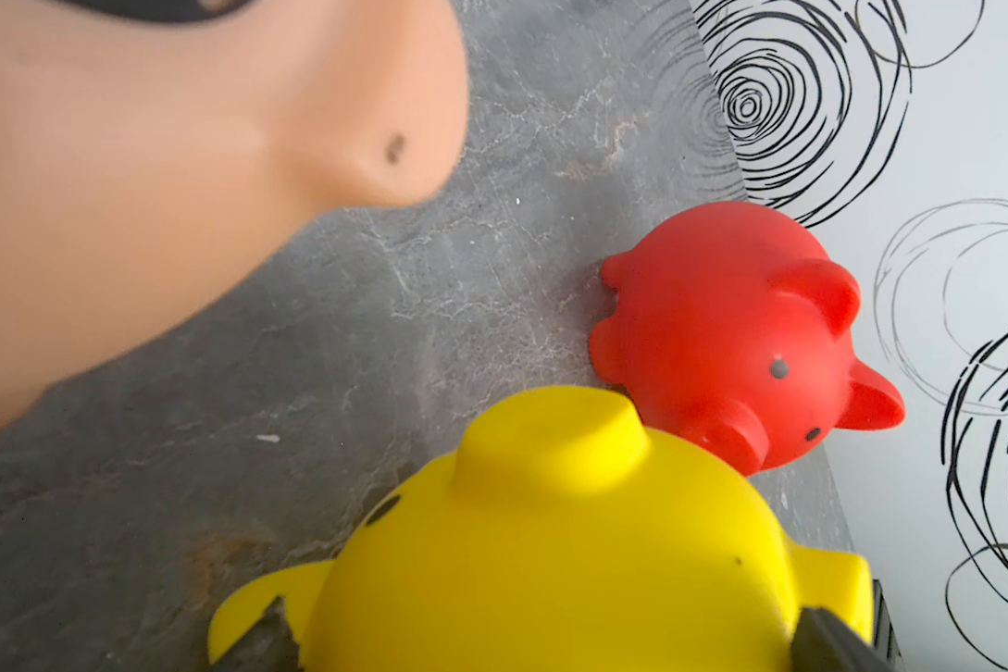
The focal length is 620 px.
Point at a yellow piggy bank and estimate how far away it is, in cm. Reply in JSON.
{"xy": [548, 620], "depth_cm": 8.4}
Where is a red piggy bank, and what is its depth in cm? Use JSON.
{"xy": [727, 342], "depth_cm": 23.9}
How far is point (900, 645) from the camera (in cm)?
65.6
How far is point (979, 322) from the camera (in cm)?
62.0
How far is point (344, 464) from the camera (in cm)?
15.9
